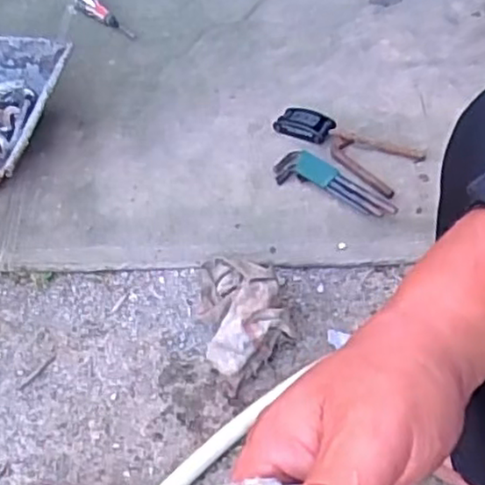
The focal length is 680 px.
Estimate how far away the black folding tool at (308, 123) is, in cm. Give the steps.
Edges: (278, 116), (330, 132)
Real size across the view: about 8.3 cm
Size in pixels = sqrt((330 - 278)^2 + (132 - 116)^2) = 54 px
Distance from the camera = focal length * real size / size in pixels = 680 * 8.3 / 54 = 104.5 cm
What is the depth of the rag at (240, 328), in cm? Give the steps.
Edges: (233, 258), (233, 398)
Real size across the view: about 17.3 cm
Size in pixels = 398 - 258 = 140 px
Distance from the camera = focal length * real size / size in pixels = 680 * 17.3 / 140 = 84.0 cm
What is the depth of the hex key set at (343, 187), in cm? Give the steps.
Edges: (274, 166), (397, 209)
Real size across the view: about 18.6 cm
Size in pixels = sqrt((397 - 274)^2 + (209 - 166)^2) = 130 px
Distance from the camera = focal length * real size / size in pixels = 680 * 18.6 / 130 = 97.3 cm
